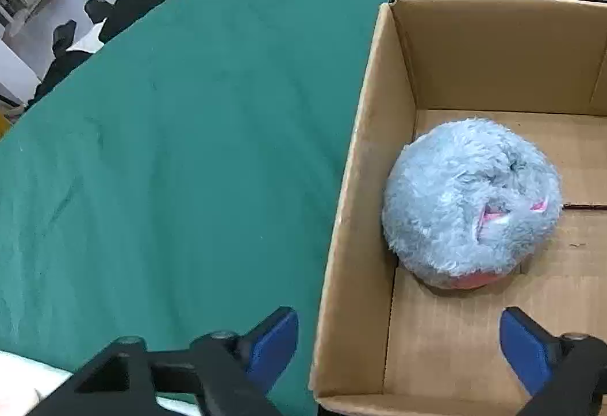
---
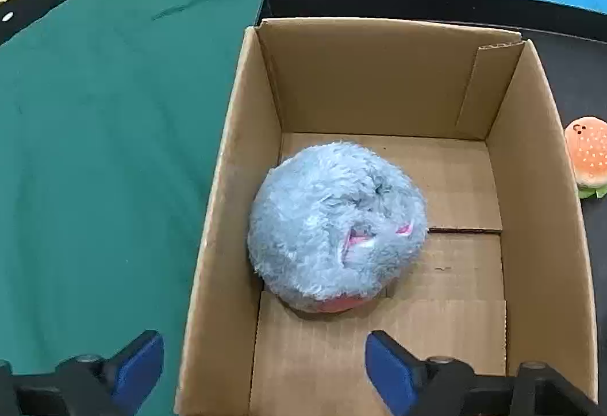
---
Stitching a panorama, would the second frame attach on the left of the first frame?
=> no
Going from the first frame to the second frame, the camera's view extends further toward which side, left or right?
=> right
